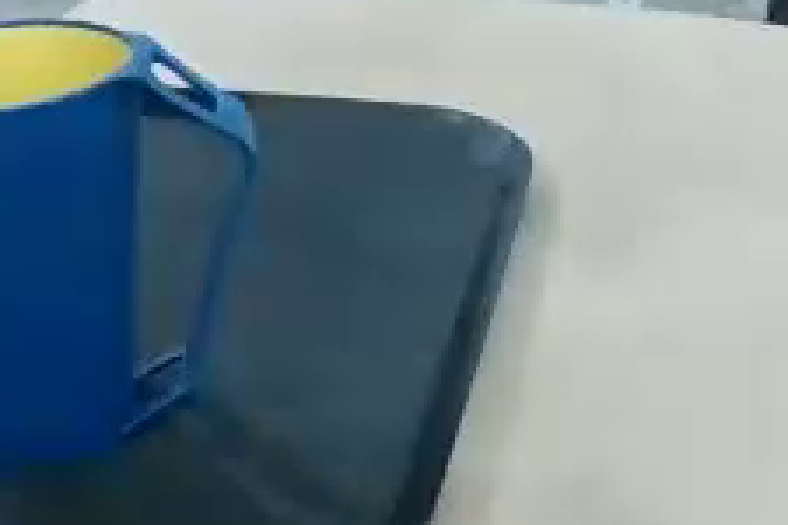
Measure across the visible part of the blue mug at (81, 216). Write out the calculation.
Real size ~ 12.9 cm
Edge pixels: (33, 22), (136, 432)
Size in pixels = sqrt((136 - 33)**2 + (432 - 22)**2) = 423 px
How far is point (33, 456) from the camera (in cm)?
38.1
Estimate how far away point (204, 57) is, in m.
0.70
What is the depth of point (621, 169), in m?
0.56
